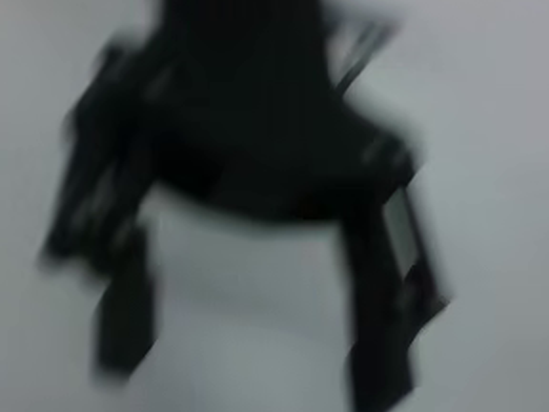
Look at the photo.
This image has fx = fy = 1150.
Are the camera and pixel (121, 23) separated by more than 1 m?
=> no
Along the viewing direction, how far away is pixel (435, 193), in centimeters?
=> 52.3
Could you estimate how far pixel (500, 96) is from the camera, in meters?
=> 0.609
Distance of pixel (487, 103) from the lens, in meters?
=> 0.599
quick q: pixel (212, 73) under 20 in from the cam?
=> yes
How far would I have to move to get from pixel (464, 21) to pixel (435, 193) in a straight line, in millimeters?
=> 173
